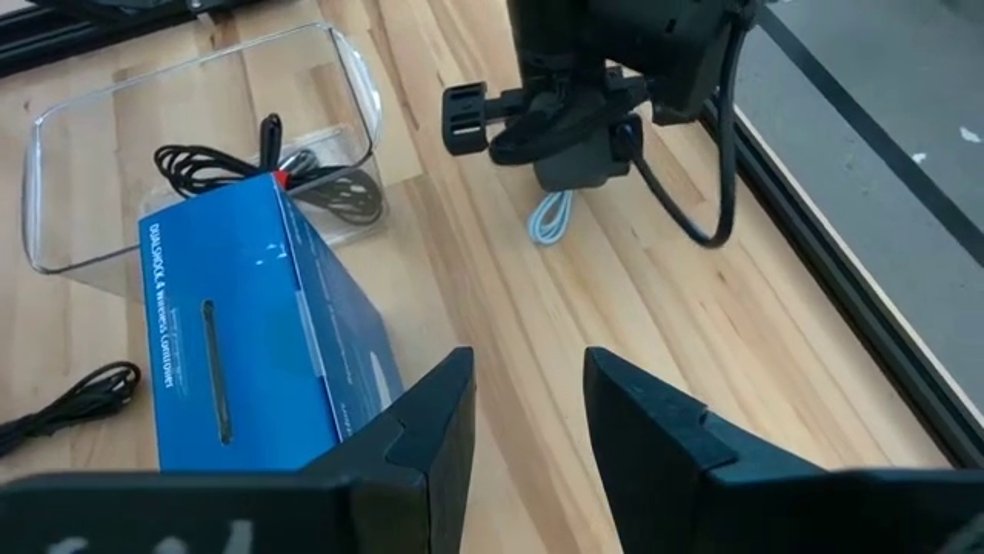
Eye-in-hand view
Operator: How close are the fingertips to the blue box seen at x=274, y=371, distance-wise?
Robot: Estimated at 5 in.
